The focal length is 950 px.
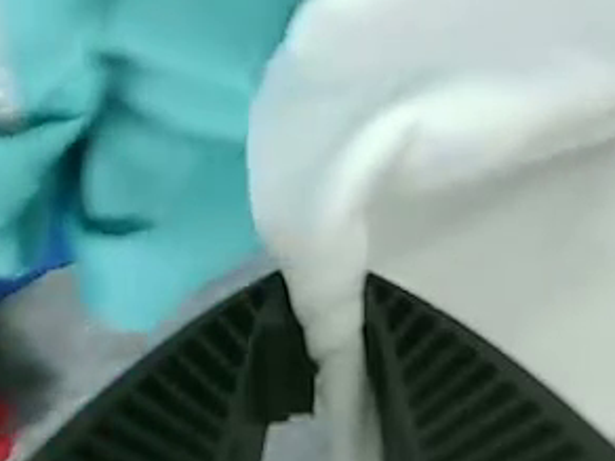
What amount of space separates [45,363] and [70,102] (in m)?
0.109

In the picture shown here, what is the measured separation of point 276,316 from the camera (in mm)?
122

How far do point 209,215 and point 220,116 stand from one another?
29mm

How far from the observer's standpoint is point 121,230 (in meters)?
0.222

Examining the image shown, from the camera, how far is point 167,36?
18.6cm

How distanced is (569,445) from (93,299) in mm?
157

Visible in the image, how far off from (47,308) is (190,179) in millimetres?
75

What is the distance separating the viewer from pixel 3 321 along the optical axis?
0.274 meters

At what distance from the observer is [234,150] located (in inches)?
8.67

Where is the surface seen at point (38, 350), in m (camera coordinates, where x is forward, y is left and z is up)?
(0.274, 0.074, -0.033)

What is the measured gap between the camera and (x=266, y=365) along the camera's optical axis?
0.119 meters

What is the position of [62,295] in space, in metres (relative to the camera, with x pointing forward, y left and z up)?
(0.271, 0.067, -0.017)

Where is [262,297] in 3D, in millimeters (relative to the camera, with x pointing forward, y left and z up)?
(126, 6, -9)

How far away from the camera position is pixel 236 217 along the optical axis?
230mm

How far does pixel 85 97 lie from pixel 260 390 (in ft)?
0.305

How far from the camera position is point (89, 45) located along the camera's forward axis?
0.584ft

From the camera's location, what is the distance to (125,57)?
0.620 feet

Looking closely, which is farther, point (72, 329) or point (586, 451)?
point (72, 329)
